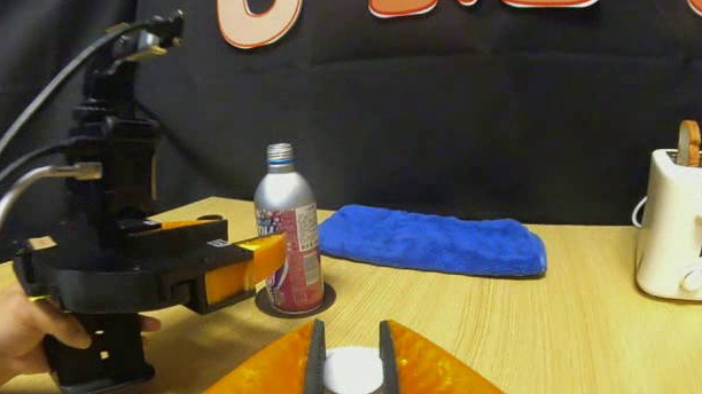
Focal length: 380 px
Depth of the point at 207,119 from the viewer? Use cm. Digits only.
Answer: 96
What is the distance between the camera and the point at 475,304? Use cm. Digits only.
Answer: 42
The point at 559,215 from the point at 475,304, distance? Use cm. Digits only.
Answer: 32
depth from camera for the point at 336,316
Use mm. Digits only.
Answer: 423
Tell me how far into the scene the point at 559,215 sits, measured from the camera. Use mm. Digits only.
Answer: 611
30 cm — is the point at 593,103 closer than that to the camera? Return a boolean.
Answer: false
